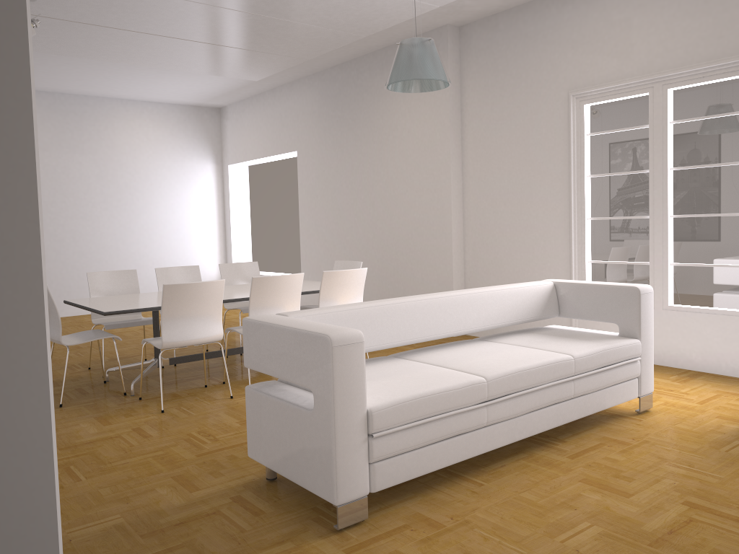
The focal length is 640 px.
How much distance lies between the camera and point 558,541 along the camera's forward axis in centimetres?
259

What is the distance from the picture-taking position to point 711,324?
5.23 metres

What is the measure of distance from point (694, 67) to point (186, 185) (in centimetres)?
844

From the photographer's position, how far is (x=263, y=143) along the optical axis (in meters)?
10.5

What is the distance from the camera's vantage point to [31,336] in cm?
20

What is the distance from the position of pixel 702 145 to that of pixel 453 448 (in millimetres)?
3678

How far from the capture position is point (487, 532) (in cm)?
268

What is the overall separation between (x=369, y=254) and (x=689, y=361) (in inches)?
165

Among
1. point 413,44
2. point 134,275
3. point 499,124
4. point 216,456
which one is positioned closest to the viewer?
point 216,456

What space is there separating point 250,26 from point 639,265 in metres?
4.38

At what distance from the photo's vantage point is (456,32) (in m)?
7.18

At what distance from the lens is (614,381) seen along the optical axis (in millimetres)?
3969

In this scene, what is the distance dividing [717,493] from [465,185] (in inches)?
186

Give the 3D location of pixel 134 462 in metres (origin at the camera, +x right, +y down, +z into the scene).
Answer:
(-1.33, 1.12, 3.61)

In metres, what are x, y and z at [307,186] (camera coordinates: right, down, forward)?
(-0.93, -1.15, 9.51)

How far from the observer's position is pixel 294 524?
2.81m

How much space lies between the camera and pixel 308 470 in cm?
283

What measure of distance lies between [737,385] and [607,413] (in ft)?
4.45

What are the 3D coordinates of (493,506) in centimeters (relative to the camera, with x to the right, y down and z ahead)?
(57, 111, 293)

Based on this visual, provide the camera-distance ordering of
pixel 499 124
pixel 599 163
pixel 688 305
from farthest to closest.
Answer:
pixel 499 124 > pixel 599 163 > pixel 688 305

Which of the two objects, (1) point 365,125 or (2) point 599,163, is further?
(1) point 365,125

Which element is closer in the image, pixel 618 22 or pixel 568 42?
pixel 618 22

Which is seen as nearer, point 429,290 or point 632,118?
point 632,118
